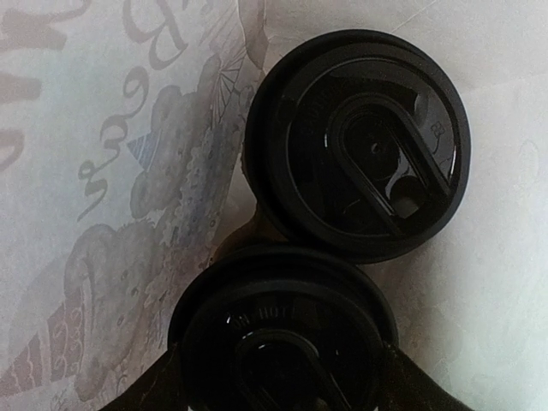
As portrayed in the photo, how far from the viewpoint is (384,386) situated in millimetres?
83

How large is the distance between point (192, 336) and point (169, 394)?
0.074ft

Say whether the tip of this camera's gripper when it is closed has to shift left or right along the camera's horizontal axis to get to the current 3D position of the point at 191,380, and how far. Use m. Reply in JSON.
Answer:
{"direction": "left", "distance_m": 0.032}

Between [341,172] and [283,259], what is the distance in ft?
0.13

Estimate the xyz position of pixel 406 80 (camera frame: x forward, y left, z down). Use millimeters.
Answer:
(101, -51, -53)

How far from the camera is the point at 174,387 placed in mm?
78

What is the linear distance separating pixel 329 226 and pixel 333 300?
3.0 centimetres

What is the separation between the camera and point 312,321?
0.10 meters

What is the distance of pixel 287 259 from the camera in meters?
0.10

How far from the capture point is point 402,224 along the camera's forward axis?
0.348ft

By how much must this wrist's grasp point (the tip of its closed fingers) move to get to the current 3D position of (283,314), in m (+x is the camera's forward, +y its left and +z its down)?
(0.002, -0.001, -0.018)

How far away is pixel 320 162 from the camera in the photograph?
10.7cm

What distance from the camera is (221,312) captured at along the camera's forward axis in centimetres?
9.3

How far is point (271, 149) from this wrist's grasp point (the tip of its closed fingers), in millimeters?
78

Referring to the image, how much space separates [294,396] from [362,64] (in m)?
0.13

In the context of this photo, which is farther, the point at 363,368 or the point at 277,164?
the point at 277,164

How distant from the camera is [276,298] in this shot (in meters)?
0.09

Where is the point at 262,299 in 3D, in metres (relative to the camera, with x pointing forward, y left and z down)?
(0.093, 0.006, 0.029)

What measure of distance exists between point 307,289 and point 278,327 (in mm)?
17

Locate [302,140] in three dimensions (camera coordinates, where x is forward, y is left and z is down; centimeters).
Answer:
(10.7, -0.9, -2.7)

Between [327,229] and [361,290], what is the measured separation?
2.7 cm

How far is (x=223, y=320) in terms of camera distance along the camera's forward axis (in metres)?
0.09
